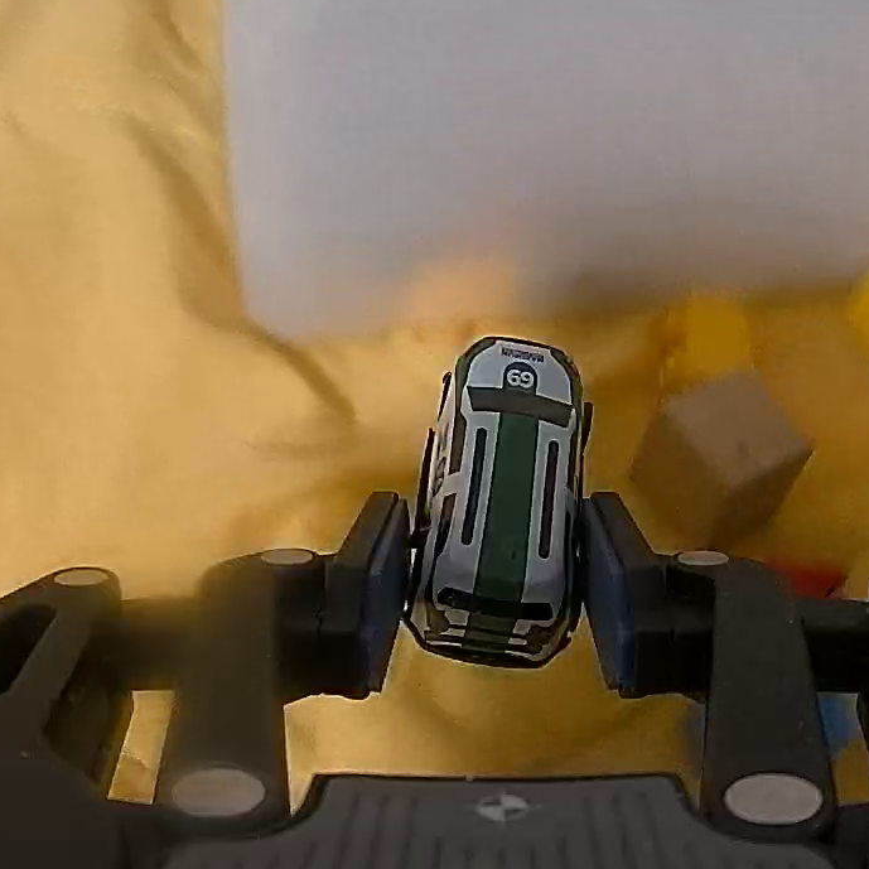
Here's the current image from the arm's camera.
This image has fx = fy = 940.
Operator: To keep the tan wooden cube at (719, 455) in the shot while discarding one half, right or left, which half goes?
Robot: left
Operator: Where would the white plastic bin at (618, 64) land, bottom or top, once the image is given a quarter-turn counterclockwise?
Robot: top
